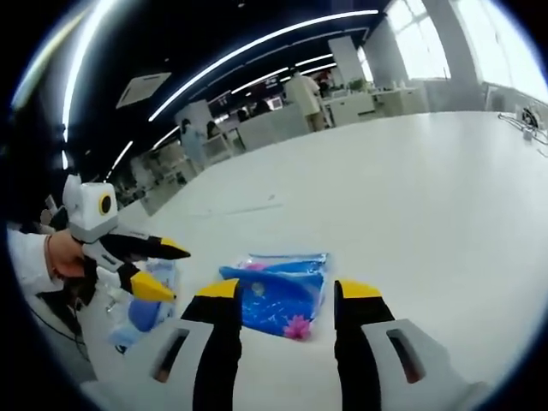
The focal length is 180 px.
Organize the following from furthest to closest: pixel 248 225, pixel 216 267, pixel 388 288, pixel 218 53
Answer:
pixel 218 53, pixel 248 225, pixel 216 267, pixel 388 288

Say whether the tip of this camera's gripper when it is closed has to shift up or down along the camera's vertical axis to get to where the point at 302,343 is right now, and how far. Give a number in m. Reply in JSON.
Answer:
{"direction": "down", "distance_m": 0.086}

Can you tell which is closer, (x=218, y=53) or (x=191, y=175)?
(x=218, y=53)

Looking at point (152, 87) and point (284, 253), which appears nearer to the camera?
point (284, 253)

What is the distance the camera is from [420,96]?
1972 mm

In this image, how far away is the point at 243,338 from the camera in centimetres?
15.6

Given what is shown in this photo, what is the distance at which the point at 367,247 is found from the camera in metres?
0.208

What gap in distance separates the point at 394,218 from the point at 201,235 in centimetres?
39.2

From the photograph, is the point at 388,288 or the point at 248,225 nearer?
the point at 388,288

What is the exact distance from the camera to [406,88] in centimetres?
206.4

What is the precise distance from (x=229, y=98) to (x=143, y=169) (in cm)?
359.0

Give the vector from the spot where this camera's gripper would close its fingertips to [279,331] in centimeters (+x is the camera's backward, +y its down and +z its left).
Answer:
(-2.4, 8.1, 1.6)

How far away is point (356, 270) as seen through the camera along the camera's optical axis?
18.9 centimetres

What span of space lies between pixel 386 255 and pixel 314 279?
0.319ft

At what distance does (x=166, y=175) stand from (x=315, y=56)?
5.763m

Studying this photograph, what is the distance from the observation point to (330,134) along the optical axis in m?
0.739

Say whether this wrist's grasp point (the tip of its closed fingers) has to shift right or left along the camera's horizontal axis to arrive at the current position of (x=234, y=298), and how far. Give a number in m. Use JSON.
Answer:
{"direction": "left", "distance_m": 0.037}

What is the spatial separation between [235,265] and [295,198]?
7.31 inches

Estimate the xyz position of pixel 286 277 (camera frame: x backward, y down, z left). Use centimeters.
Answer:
(-18.3, 8.4, -0.3)

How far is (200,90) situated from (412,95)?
5.538m

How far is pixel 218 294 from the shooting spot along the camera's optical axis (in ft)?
0.274

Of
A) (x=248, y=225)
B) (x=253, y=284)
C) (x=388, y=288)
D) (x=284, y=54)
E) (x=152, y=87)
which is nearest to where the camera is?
(x=388, y=288)

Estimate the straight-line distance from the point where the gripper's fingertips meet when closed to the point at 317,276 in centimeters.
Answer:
4.4

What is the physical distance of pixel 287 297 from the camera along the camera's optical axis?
17.9 cm

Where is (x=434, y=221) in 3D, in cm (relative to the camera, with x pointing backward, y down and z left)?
(-18.7, 3.0, -21.0)

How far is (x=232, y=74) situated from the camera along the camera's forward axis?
168.17 inches

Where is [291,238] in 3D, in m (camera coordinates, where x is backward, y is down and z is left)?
(-0.281, 0.061, -0.012)
